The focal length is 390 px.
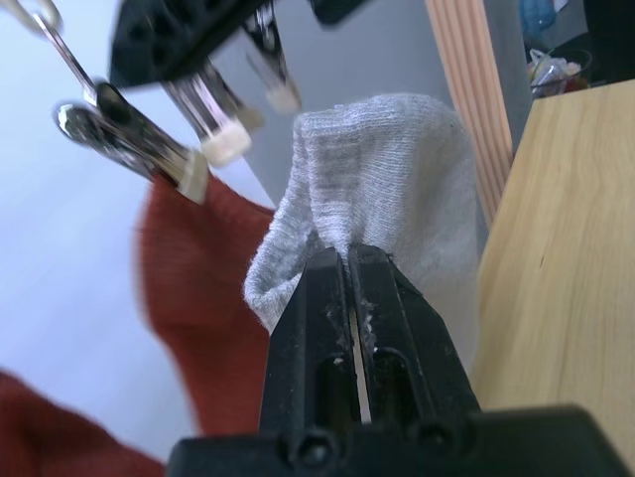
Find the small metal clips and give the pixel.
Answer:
(149, 149)

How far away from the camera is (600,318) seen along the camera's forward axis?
0.229m

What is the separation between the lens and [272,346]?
0.229 ft

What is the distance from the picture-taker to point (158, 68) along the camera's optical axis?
11.9 cm

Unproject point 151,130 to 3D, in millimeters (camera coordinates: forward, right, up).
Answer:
(147, -64, 40)

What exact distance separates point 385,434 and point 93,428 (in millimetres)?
158

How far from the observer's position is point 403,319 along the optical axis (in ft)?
0.228

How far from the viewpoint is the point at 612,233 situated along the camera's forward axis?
0.262 m

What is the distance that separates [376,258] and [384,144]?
35 millimetres

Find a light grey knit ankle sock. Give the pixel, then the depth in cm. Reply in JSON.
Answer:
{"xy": [383, 189], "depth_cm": 11.1}

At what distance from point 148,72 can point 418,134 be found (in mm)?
85

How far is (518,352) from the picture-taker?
9.25 inches

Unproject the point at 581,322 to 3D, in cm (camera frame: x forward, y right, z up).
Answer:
(23.2, 15.4, -5.1)

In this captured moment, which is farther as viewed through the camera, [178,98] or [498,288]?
[498,288]

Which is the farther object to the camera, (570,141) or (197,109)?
(570,141)

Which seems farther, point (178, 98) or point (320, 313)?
point (178, 98)

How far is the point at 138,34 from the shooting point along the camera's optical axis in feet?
0.381

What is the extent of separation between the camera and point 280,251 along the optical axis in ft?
0.378

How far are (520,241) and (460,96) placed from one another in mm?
177
